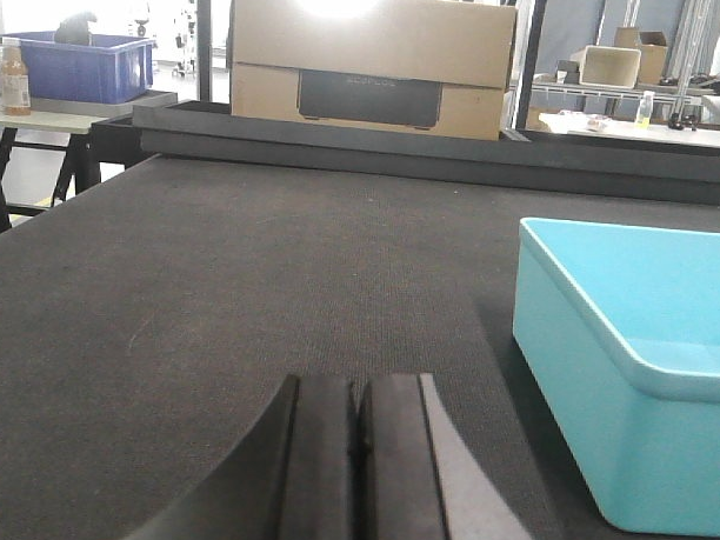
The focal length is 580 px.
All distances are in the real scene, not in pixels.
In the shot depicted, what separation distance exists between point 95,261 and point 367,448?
0.550 m

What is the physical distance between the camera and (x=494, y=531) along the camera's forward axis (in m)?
0.074

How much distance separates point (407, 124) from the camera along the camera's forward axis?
3.217 feet

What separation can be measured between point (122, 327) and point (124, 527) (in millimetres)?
202

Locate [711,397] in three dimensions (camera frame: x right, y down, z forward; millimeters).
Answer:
(158, 57, 272)

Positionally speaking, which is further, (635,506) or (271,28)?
(271,28)

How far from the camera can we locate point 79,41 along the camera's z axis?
1469 mm

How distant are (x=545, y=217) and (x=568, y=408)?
52.8cm

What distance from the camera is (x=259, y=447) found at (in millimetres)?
88

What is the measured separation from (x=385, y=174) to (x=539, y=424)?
26.14 inches

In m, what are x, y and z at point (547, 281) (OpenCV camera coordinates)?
(0.128, 0.008, 0.404)

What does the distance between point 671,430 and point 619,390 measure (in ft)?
0.090

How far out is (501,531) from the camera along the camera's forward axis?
0.075 metres

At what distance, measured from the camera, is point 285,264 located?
1.974ft

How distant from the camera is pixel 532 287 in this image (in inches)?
17.36

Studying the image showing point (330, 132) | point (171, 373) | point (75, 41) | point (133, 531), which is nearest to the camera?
point (133, 531)

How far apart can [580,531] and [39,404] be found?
1.047 ft

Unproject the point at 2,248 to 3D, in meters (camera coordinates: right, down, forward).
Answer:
(-0.361, -0.022, 0.585)

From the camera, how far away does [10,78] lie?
4.457 feet

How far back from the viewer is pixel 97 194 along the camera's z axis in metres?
0.777

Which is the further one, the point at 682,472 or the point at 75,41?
the point at 75,41

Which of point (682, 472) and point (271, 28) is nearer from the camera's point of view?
point (682, 472)

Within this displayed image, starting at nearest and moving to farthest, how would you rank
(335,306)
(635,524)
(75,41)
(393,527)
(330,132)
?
(393,527)
(635,524)
(335,306)
(330,132)
(75,41)
